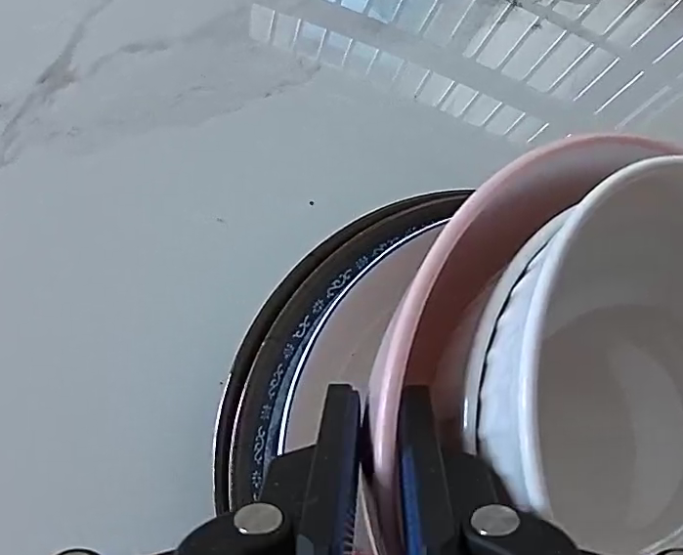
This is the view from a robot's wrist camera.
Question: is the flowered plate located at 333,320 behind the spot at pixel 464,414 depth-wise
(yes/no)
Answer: yes

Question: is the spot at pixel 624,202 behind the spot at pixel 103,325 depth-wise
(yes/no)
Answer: no

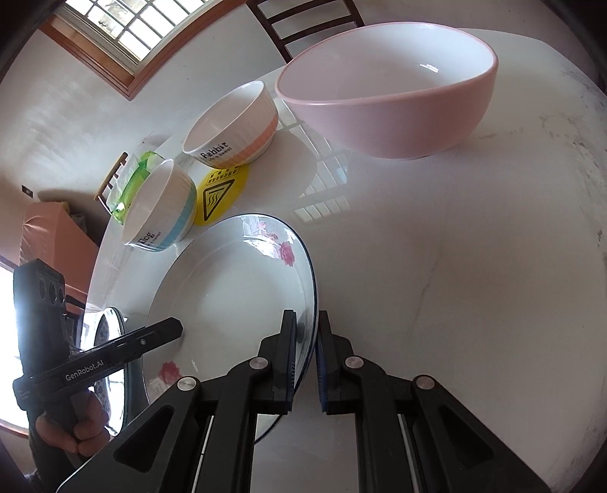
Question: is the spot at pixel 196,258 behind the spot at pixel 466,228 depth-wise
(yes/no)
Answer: yes

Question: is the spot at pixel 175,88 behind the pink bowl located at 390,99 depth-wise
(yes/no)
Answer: yes

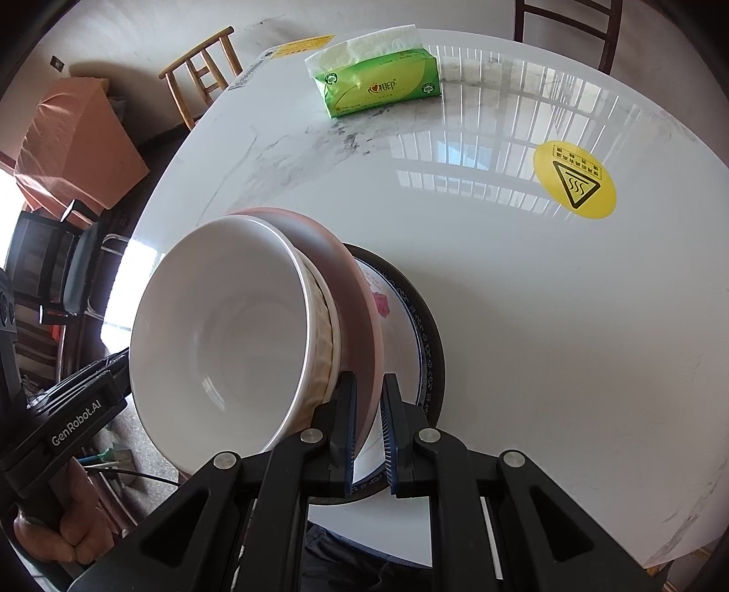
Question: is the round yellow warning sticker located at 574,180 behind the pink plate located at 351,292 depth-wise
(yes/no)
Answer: yes

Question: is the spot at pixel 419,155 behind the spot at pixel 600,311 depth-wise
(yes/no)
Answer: yes

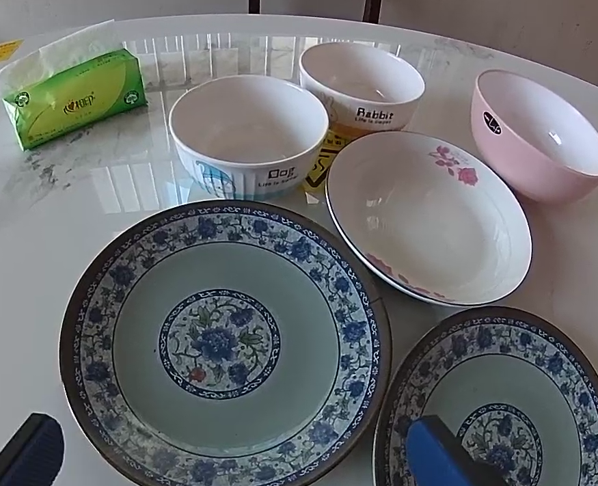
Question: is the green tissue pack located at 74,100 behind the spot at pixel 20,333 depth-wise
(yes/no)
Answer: yes

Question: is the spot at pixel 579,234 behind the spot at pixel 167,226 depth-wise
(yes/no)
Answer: yes

